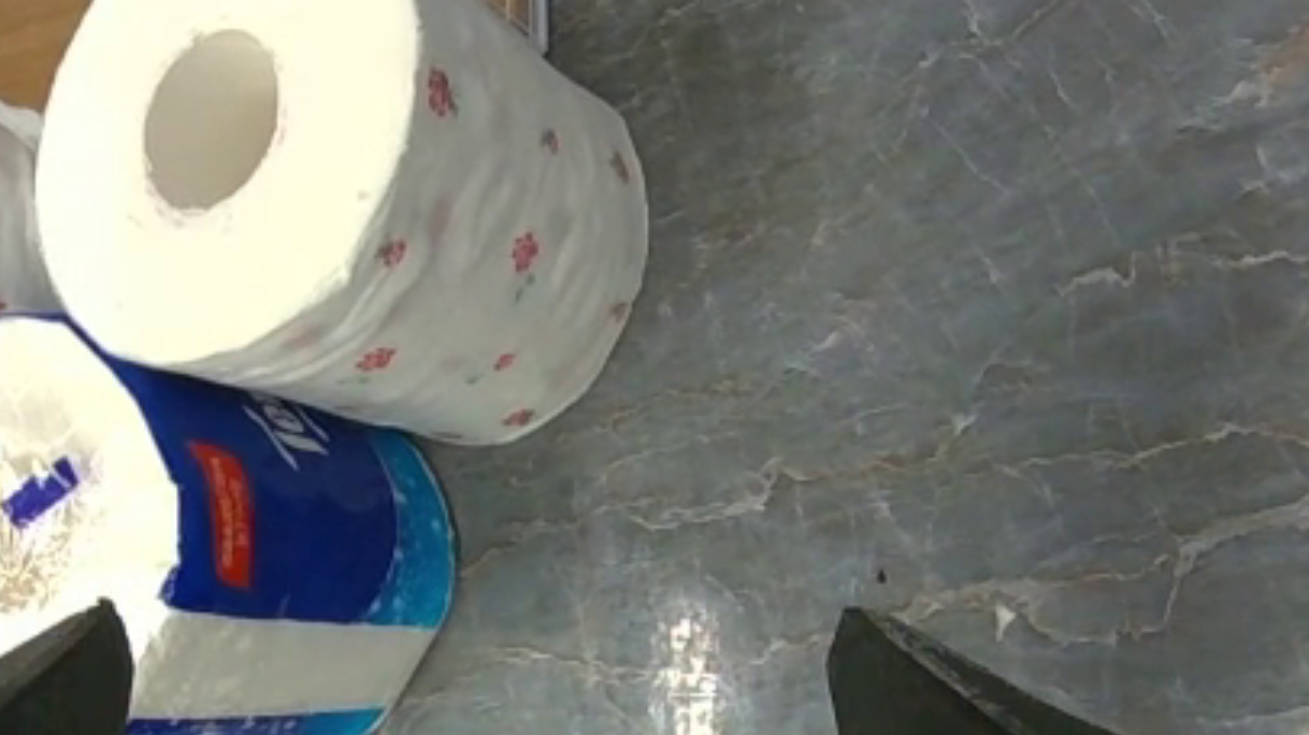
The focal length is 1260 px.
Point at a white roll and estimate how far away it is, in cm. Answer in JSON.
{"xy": [324, 191], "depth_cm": 24.9}
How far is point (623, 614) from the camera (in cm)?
33.1
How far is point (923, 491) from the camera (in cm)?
29.6
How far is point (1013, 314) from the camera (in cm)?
29.1
